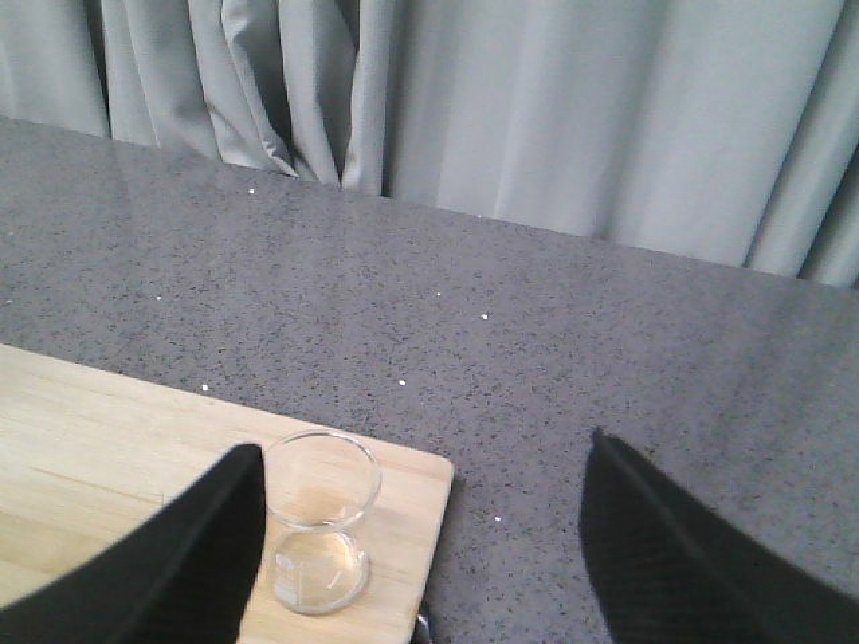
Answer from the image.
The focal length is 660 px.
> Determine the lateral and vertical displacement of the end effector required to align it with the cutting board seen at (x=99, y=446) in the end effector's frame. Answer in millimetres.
left 165 millimetres and down 110 millimetres
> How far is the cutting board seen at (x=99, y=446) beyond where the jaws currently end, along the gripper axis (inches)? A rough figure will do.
around 7 inches
